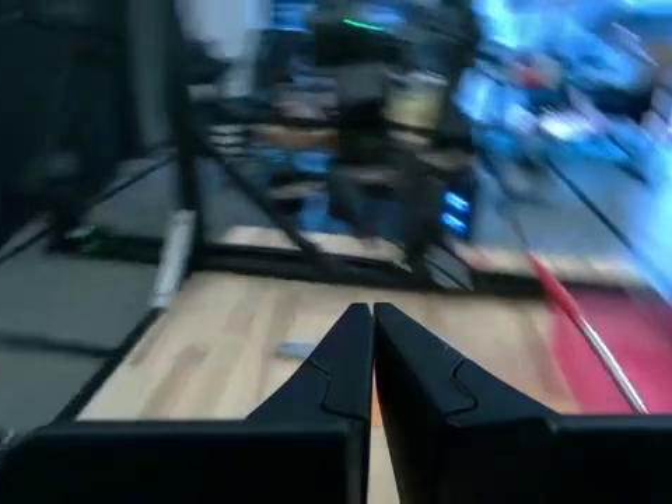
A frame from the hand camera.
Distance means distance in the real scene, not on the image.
Could you work out the distance between the point at (541, 39) and the point at (310, 128)? Answer in a sentence. The distance from the point at (541, 39) to the point at (310, 128) is 2.90 meters.
Could you work out the distance between the point at (584, 198) and the point at (88, 371)? Answer in a sentence. The distance from the point at (584, 198) to the point at (88, 371) is 3.73 meters.
Could you work out the distance between the point at (133, 147) and the point at (532, 136)? Answer in a sentence. The distance from the point at (133, 147) to the point at (532, 136) is 3.38 meters.
Distance of the point at (133, 147) from the lens? Answer in a sentence. By my estimate, the point at (133, 147) is 3.76 meters from the camera.
How far into the scene is the point at (541, 39), counting from the camera? Answer in a sentence. The point at (541, 39) sits 3.65 meters from the camera.
